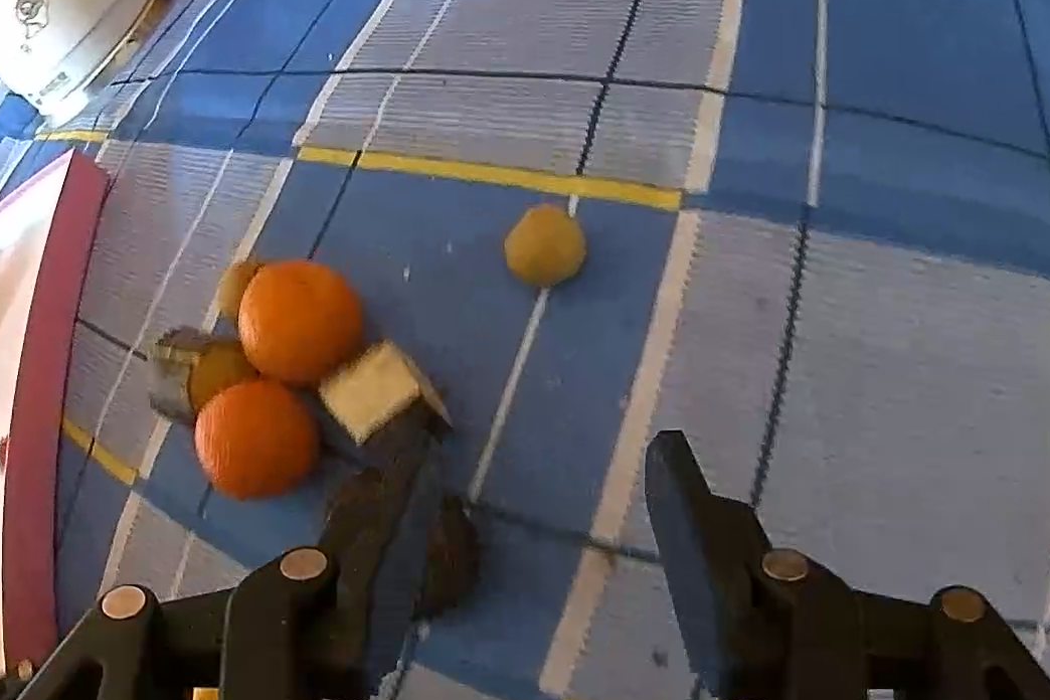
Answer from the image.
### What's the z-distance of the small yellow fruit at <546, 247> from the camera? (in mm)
roughly 185 mm

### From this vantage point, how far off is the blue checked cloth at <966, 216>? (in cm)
roughly 16.5 cm

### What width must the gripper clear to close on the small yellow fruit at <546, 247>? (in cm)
roughly 2.5 cm

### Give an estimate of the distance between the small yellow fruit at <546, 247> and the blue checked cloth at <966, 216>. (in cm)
roughly 13.8 cm

